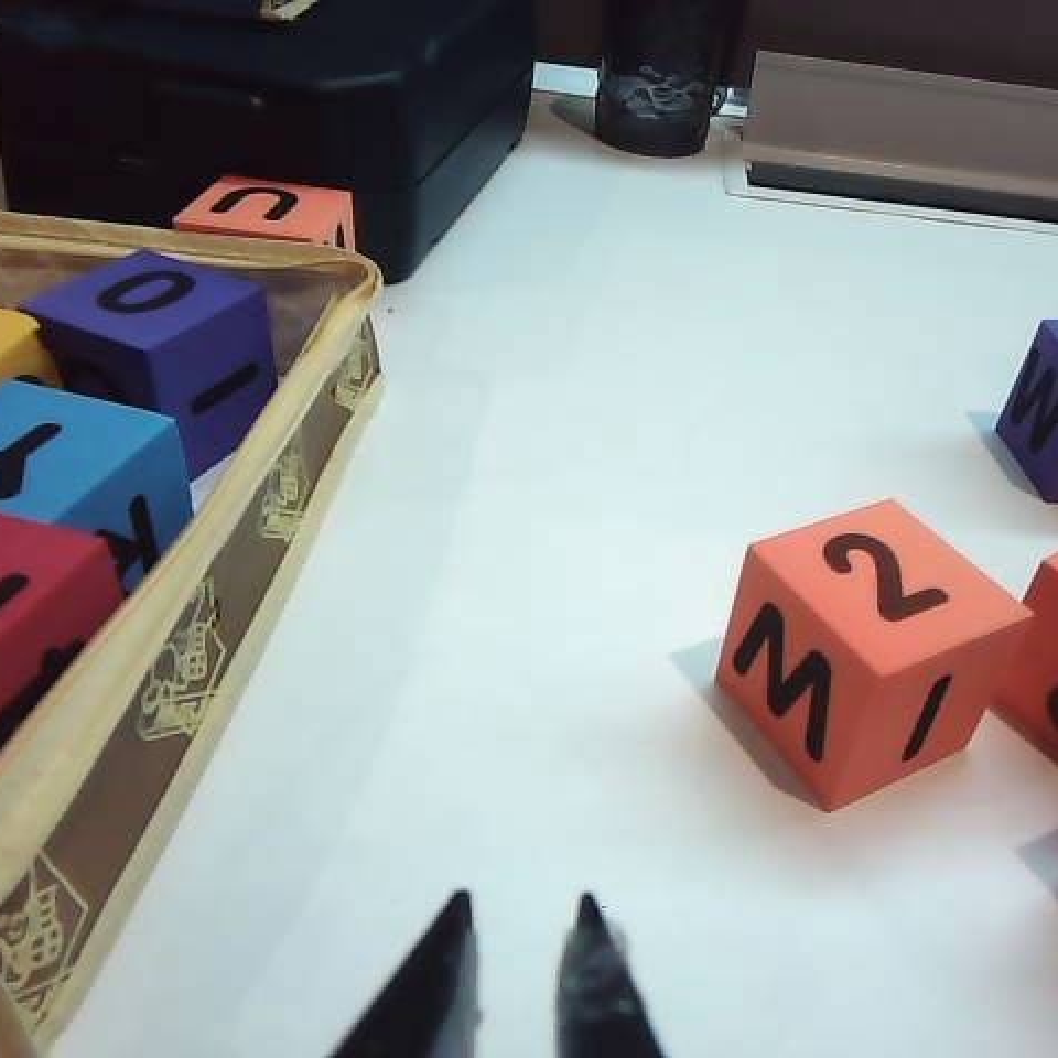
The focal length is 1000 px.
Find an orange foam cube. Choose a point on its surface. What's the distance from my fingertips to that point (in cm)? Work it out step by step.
Where the fingertips would meet: at (522, 932), depth ≈ 9.5 cm
Orange foam cube: at (862, 622), depth ≈ 23.4 cm
Forward = object depth − fingertip depth = 23.4 − 9.5 = 13.9 cm
Right of the fingertips ≈ 6.6 cm
Down from the fingertips ≈ -1.7 cm
Straight-line distance = √(forward² + right² + down²) = √(13.9² + 6.6² + (-1.7)²) = 15.5 cm
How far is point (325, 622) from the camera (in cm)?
28.6
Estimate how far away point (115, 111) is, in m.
0.404
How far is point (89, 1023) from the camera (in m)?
0.196
